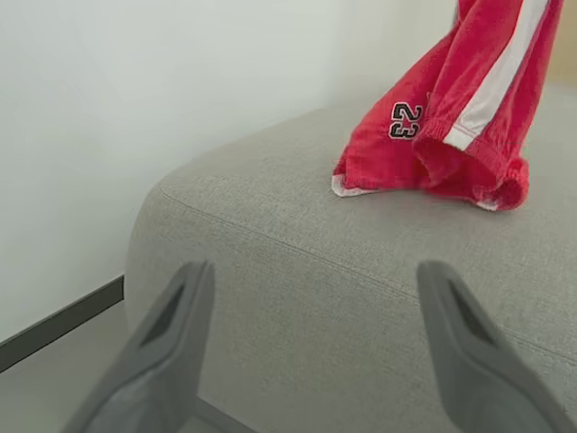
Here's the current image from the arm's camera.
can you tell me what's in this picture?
a red cloth item with white trim and a number on it sits on a grey upholstered surface next to a pale wall, with two gripper fingers at the bottom.
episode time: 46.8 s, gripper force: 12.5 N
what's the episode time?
46.8 s
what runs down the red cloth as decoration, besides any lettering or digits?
a white stripe
Report the depth value at the seat near (392,280). In cm, please. Leave out the unit.
43.0
What's the z-distance of the spot at pixel (203,28) from the camera in cm? Leave out the unit.
83.3
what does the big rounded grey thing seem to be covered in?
it looks like it's covered in woven fabric.
